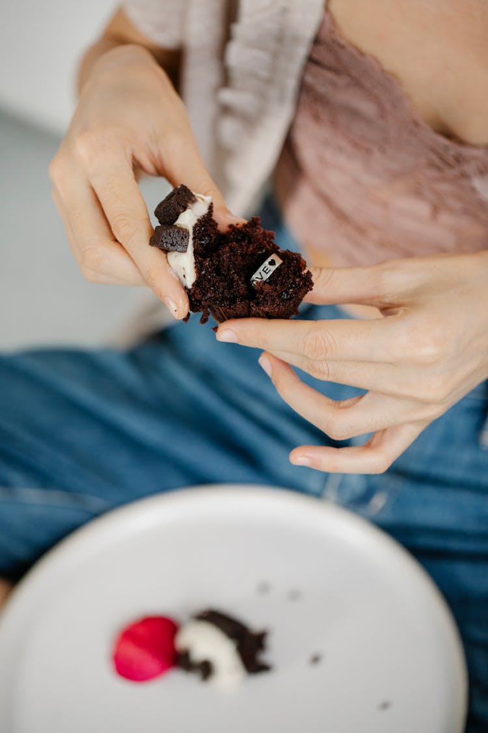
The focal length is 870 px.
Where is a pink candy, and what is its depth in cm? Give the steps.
Location: (146, 649)
Edge pixels: (120, 675), (172, 620)
Span in pixels = √((172 − 120)² + (675 − 620)²) = 76 px
True span ≈ 3.0 cm
Distance = focal length × true span ÷ span in pixels = 870 × 3.0 ÷ 76 = 34.3 cm
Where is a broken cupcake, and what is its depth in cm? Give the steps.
Location: (228, 262)
Edge pixels: (154, 212), (298, 306)
Span in pixels = √((298 − 154)² + (306 − 212)²) = 172 px
True span ≈ 5.9 cm
Distance = focal length × true span ÷ span in pixels = 870 × 5.9 ÷ 172 = 29.8 cm
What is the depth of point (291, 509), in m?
0.377
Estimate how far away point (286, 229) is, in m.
0.441
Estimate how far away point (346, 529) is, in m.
0.370
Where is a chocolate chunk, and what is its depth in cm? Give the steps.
Location: (241, 639)
Edge pixels: (209, 609), (270, 668)
Span in pixels = √((270 − 209)² + (668 − 609)²) = 85 px
True span ≈ 3.4 cm
Distance = focal length × true span ÷ span in pixels = 870 × 3.4 ÷ 85 = 34.8 cm
